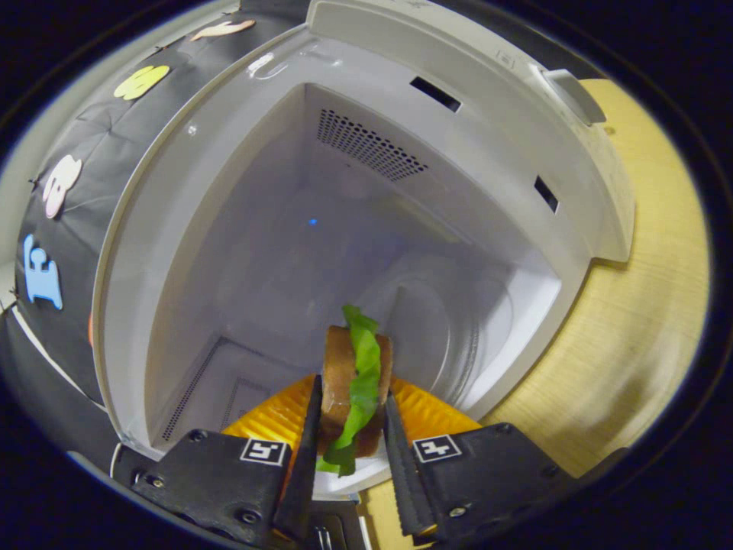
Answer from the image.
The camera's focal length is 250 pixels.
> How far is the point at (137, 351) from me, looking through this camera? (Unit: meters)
0.063 meters.
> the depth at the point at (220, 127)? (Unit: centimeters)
5.5 centimeters.
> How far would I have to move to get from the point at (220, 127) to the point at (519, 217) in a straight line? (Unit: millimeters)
136 millimeters.
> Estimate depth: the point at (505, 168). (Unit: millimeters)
95 millimeters.
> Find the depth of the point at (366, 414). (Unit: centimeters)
9.0 centimeters.
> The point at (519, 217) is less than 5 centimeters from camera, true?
No.
